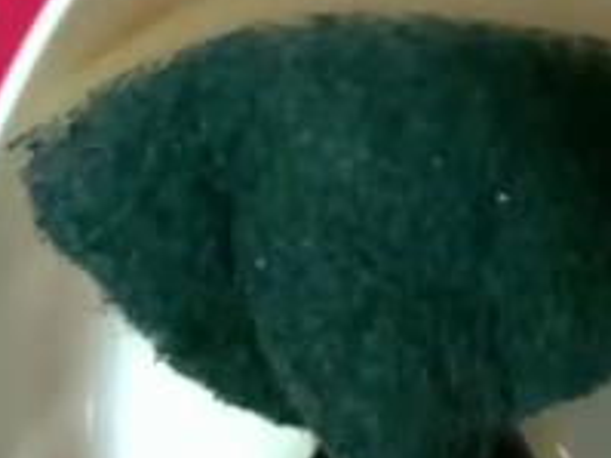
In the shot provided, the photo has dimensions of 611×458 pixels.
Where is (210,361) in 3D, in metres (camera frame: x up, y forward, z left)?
(-0.010, 0.083, 0.007)

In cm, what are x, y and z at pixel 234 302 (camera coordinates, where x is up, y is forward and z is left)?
(-0.6, 8.1, 0.5)

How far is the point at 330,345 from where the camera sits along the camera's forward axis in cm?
7.8

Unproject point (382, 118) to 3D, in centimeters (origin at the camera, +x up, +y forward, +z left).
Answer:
(0.8, 7.5, -0.6)

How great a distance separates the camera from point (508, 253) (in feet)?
0.250

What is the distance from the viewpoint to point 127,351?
116 millimetres

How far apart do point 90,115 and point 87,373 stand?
1.78 inches

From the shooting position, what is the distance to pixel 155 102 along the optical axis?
0.078m

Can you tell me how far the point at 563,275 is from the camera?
3.01 inches

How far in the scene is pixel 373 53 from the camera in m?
0.075

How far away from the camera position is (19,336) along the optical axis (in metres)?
0.116

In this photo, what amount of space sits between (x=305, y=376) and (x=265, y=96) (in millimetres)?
22

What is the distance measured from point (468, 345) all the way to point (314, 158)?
1.9 centimetres

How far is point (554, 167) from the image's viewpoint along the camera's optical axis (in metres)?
0.075

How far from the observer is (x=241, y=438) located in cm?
11.5
